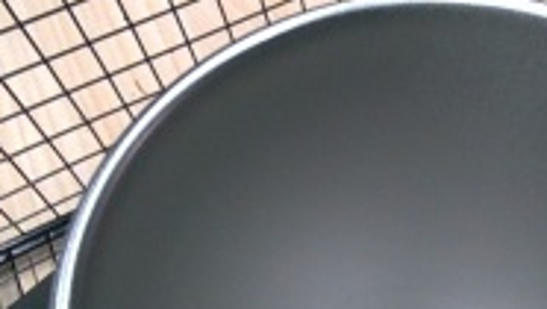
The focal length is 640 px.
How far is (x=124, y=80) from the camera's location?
27.9 centimetres

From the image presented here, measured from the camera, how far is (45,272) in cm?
22.1

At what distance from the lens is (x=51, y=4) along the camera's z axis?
32.1cm

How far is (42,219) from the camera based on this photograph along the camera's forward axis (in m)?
0.240

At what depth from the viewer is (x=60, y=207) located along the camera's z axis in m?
0.241

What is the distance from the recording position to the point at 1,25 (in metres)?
0.317
